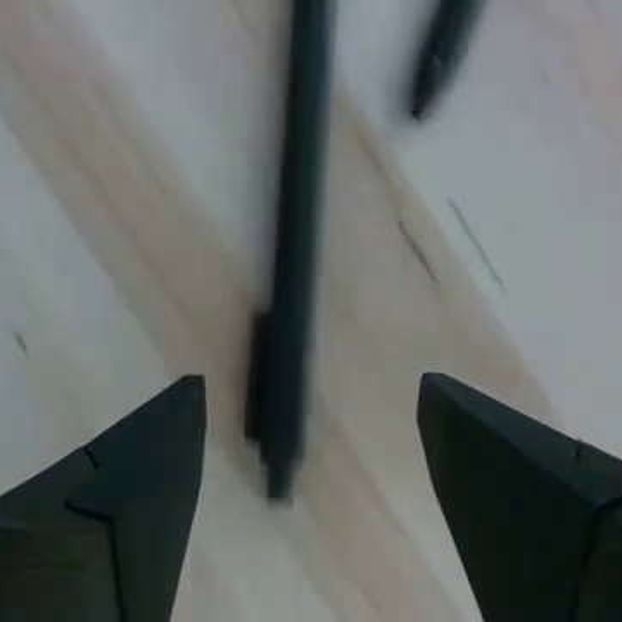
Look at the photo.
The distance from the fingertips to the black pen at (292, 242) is 3.7 cm.
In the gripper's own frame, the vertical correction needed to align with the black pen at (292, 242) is 2.6 cm up.
